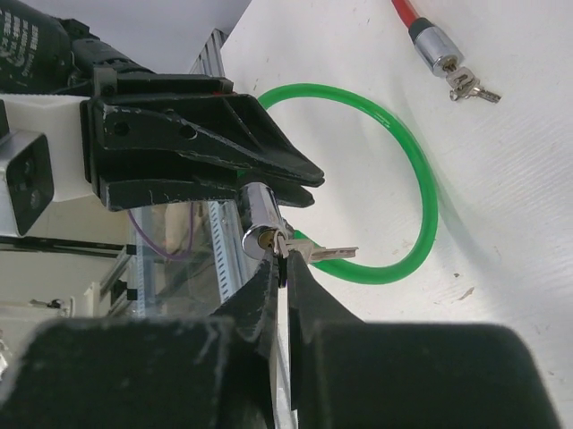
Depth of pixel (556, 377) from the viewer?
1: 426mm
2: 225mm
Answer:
2
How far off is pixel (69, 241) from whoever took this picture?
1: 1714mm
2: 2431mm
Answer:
2
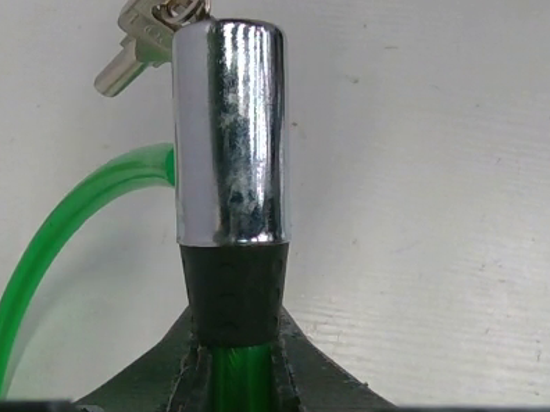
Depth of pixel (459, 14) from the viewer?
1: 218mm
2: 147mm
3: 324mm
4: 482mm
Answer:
3
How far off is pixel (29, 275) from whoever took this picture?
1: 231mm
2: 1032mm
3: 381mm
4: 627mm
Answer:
1
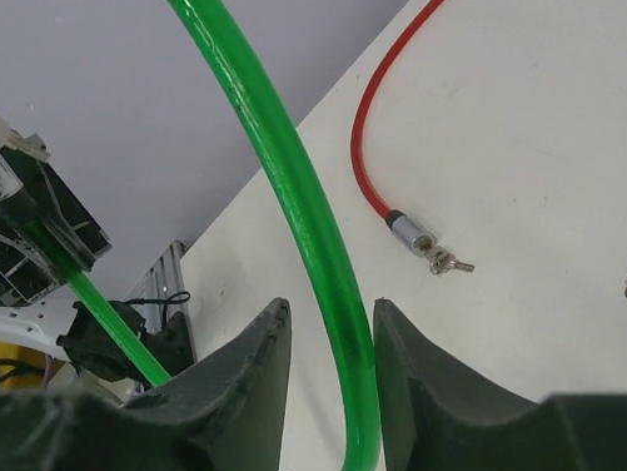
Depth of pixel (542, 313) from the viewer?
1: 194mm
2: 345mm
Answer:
2
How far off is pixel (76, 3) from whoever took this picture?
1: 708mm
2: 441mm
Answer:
1
